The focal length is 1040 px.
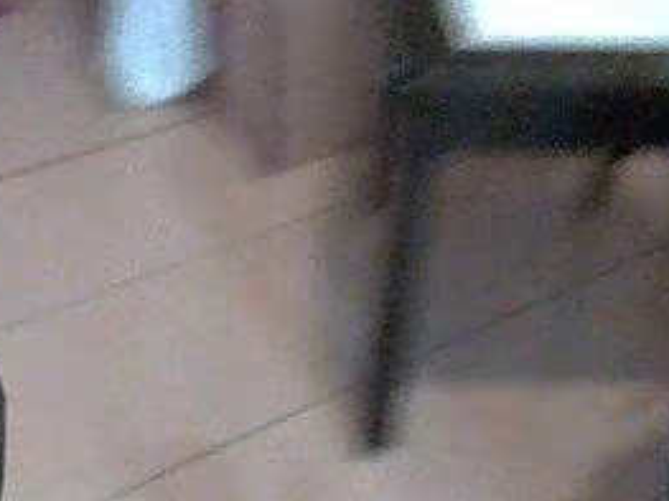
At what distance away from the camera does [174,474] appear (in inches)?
38.72

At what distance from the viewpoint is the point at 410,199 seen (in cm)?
84.9

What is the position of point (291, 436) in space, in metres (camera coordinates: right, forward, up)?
(-0.044, 1.023, -0.185)

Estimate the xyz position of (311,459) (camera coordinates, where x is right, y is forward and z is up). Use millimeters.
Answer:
(-23, 1004, -204)

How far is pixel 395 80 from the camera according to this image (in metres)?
0.826

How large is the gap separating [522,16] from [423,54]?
103 millimetres

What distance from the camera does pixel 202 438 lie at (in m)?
1.018

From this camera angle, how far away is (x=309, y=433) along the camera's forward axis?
1.027 m

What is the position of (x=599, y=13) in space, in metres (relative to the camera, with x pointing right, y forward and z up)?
(0.212, 0.872, 0.189)

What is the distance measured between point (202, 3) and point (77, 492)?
2.242ft

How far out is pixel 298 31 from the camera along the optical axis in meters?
1.252

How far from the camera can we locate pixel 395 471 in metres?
0.996

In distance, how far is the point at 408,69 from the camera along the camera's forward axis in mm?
807

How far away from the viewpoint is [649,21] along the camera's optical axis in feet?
2.838
